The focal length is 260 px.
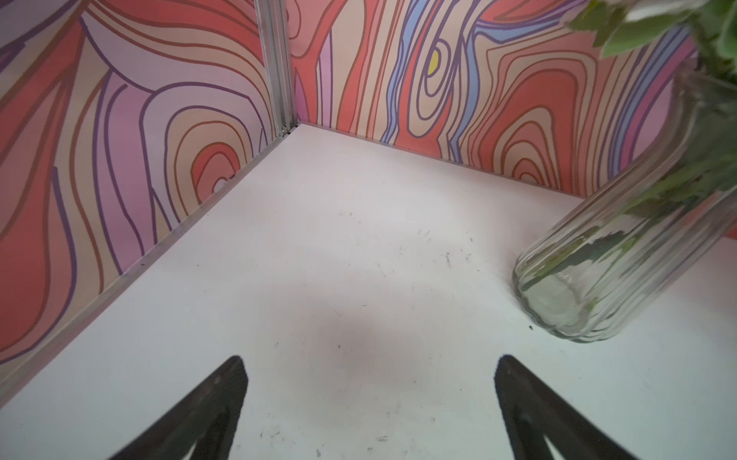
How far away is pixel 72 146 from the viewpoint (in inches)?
9.23

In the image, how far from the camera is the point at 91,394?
0.198 metres

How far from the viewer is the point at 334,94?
19.12 inches

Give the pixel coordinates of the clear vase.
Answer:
(622, 239)

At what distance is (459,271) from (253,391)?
0.235 m

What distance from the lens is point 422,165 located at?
44.7 cm

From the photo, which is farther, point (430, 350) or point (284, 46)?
point (284, 46)

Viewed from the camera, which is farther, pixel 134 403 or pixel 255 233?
pixel 255 233

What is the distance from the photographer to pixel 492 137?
45.2 cm

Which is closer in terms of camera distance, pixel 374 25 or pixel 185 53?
pixel 185 53

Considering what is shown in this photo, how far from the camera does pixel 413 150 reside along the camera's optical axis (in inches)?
19.89

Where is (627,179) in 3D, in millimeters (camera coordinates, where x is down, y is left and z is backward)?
(-33, -191, -190)

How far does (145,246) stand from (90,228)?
63 mm

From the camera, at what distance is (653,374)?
24.9cm

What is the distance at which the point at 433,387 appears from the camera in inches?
8.77

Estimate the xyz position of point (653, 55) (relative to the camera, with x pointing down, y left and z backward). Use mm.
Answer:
(-209, -370, -336)

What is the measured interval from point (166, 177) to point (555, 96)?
0.560 metres

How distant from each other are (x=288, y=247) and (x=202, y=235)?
4.09 inches
